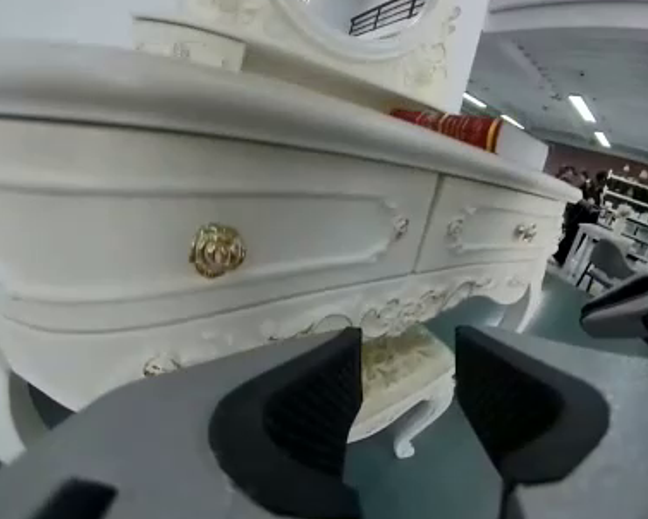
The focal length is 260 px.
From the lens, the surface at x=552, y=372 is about 2 in away.
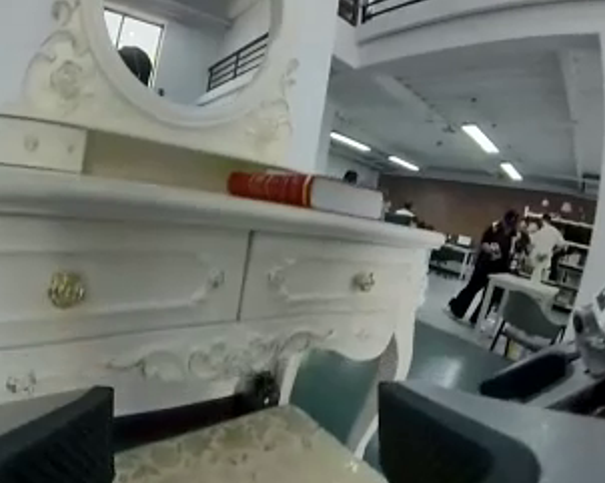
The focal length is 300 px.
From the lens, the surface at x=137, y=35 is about 20 in away.
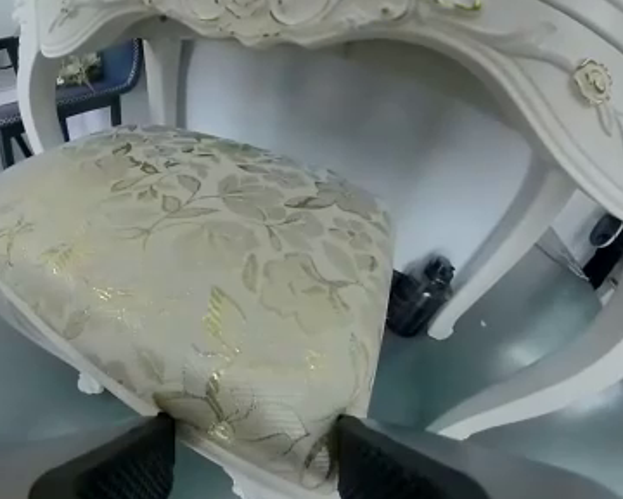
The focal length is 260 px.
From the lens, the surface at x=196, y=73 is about 24 in away.
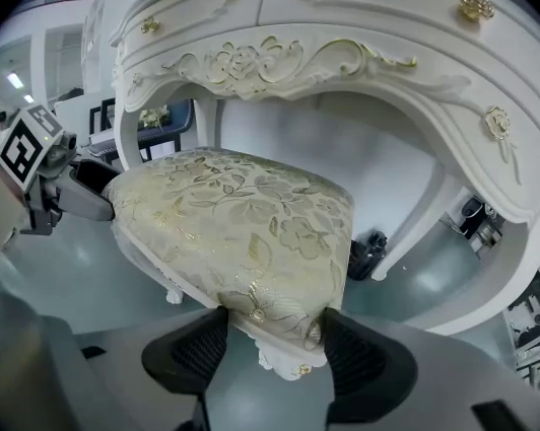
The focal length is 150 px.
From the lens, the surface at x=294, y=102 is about 19 in away.
